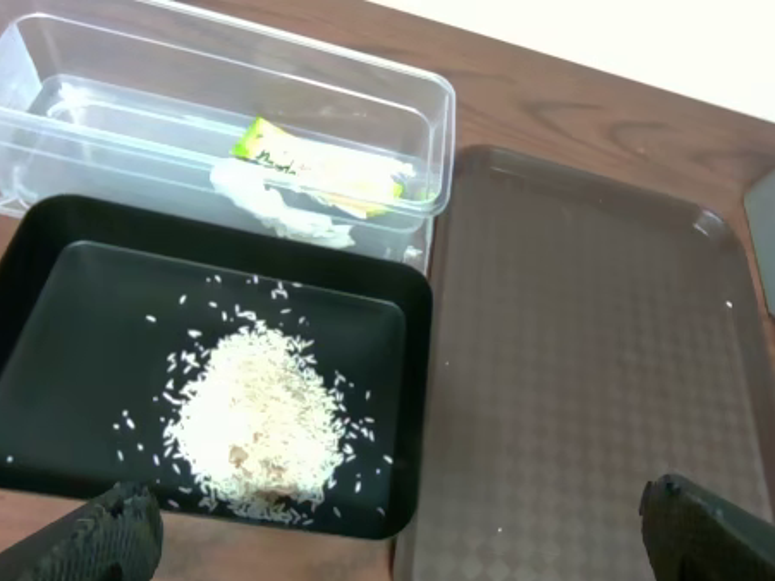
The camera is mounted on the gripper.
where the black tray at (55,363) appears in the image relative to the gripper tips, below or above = Above.
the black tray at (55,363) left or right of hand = Left.
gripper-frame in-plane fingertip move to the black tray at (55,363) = 21.6cm left, 11.2cm down.
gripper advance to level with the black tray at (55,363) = 22.8cm.
